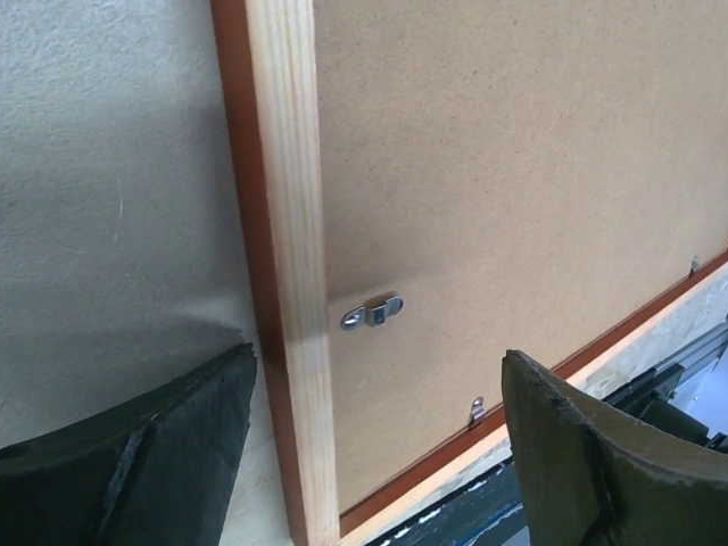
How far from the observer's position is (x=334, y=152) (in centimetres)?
13.6

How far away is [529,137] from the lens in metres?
0.183

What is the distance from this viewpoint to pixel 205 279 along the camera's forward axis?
0.442ft

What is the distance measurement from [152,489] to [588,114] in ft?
0.664

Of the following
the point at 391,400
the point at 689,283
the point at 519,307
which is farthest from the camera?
the point at 689,283

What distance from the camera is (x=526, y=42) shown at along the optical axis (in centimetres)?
16.0

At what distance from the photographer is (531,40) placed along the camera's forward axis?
0.161m

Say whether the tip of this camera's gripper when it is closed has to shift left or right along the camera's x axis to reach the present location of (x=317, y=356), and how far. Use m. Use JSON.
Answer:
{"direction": "left", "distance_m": 0.019}

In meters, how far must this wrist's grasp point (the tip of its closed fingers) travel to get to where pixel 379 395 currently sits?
0.054

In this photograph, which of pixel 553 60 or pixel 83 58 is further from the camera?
pixel 553 60

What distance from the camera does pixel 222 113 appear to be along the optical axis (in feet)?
0.388

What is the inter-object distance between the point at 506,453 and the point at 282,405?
0.716 feet

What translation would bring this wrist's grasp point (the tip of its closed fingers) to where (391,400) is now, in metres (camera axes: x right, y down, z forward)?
(0.007, 0.028, 0.056)

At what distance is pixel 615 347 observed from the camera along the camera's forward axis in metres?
0.332

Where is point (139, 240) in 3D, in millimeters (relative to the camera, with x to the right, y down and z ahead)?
(-53, -8, 120)

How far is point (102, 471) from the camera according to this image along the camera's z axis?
7.3 centimetres

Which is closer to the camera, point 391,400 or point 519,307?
point 391,400

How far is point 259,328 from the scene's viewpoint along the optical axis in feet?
0.496

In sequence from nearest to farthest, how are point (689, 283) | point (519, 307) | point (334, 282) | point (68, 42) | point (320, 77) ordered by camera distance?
1. point (68, 42)
2. point (320, 77)
3. point (334, 282)
4. point (519, 307)
5. point (689, 283)

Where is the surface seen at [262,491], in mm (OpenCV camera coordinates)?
(-38, 84, 189)

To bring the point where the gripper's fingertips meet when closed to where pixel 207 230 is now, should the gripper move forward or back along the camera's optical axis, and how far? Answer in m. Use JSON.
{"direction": "back", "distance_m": 0.019}

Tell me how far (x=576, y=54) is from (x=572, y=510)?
0.161 metres

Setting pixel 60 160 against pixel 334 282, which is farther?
pixel 334 282

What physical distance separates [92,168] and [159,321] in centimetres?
4.3

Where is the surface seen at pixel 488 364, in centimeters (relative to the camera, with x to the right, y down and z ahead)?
(6.4, 4.7, 24.4)

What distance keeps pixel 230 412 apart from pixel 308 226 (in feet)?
0.168

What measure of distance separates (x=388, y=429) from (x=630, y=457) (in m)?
0.154
